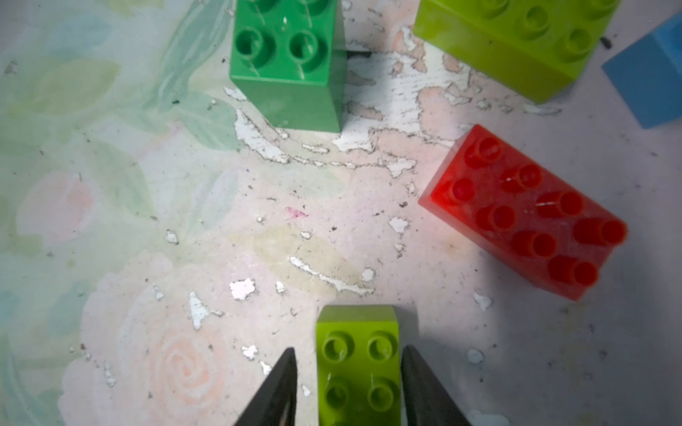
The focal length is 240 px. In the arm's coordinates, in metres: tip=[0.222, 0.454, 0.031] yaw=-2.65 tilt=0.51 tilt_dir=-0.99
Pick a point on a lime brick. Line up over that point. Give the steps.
Lime brick: pixel (356, 332)
Going straight down, the gripper lands at: (346, 356)
Offset right in the picture ≈ 0.004 m
Offset up in the picture ≈ 0.012 m
Picture right, in the arm's axes = (cos(yaw), sin(yaw)) = (cos(-2.65), sin(-2.65)) = (-0.882, -0.472)
Picture up, in the arm's axes = (-sin(yaw), cos(yaw)) = (0.472, -0.882)
Move = offset right × picture right + offset up × picture up = 0.004 × (-0.882, -0.472) + 0.012 × (0.472, -0.882) = (0.002, -0.012) m
Target = tip + move = (0.222, 0.454) + (0.002, -0.012) = (0.224, 0.442) m
Distance to move = √(0.002² + (-0.012)²) = 0.012 m
Lined up to begin with (within 0.02 m)? 0.012 < 0.02, so yes
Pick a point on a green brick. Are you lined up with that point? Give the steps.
Green brick: pixel (529, 42)
Going straight down, the gripper lands at: (346, 356)
Offset right in the picture ≈ 0.067 m
Offset up in the picture ≈ 0.112 m
Picture right, in the arm's axes = (cos(yaw), sin(yaw)) = (cos(-2.65), sin(-2.65)) = (-0.882, -0.472)
Picture up, in the arm's axes = (-sin(yaw), cos(yaw)) = (0.472, -0.882)
Move = offset right × picture right + offset up × picture up = 0.067 × (-0.882, -0.472) + 0.112 × (0.472, -0.882) = (-0.006, -0.130) m
Target = tip + move = (0.222, 0.454) + (-0.006, -0.130) = (0.216, 0.324) m
Distance to move = √((-0.006)² + (-0.130)²) = 0.130 m
Lined up (within 0.02 m)? 0.130 ≥ 0.02, so no
